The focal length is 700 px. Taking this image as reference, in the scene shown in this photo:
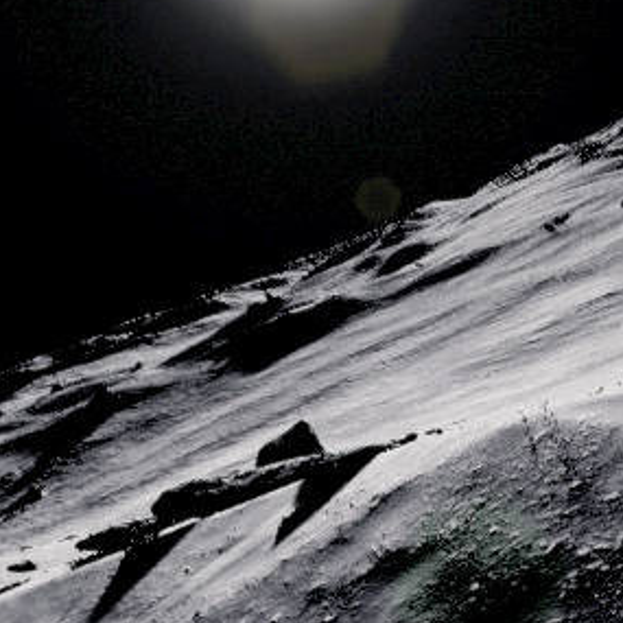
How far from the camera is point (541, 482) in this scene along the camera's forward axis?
4875 mm

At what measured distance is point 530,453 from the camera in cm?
530

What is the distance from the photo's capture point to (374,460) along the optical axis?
8203mm

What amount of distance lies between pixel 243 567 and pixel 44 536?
66.5 m

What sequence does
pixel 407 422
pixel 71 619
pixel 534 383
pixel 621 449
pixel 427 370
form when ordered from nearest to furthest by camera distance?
pixel 621 449
pixel 71 619
pixel 534 383
pixel 407 422
pixel 427 370

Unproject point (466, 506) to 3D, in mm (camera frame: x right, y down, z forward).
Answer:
(1191, 1463, 5200)

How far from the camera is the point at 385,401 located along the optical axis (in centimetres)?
5207

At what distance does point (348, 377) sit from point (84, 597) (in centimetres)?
6678

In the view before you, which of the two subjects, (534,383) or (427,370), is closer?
(534,383)

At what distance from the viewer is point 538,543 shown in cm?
431

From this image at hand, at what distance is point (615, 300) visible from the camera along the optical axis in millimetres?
51471

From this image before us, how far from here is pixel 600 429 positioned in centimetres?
500

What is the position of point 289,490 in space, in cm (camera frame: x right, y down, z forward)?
(-22, 240, 960)

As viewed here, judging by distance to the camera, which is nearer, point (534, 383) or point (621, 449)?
point (621, 449)

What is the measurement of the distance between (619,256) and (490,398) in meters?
44.4

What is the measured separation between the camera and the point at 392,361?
7288cm

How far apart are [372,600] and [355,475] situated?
126 inches

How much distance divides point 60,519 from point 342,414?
33801 millimetres

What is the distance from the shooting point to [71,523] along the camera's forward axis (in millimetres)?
67636

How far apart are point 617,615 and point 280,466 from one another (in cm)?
773

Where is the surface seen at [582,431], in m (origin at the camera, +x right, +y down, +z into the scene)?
(2.07, 0.92, 5.11)

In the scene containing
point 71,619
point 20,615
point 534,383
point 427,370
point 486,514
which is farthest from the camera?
point 427,370
